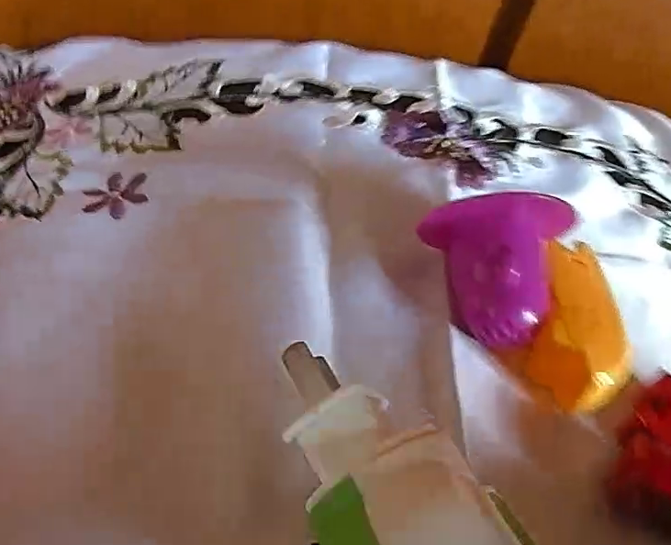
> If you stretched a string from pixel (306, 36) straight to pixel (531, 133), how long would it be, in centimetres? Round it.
About 17 cm apart.
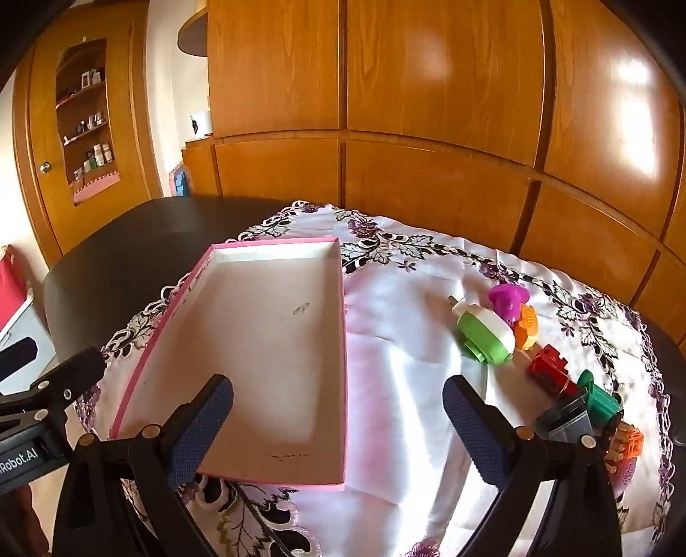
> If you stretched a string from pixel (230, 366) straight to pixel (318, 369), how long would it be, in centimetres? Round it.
About 9 cm apart.
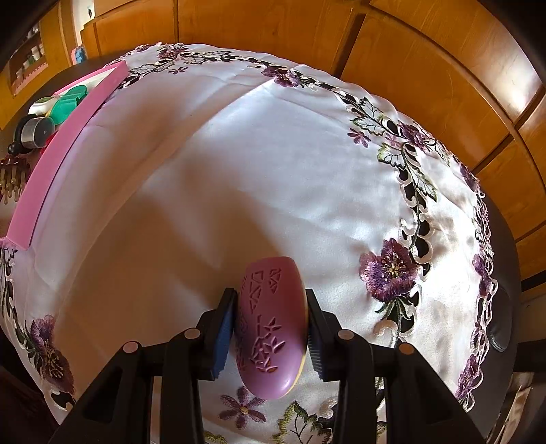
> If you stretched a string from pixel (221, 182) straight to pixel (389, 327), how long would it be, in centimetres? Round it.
About 16 cm apart.
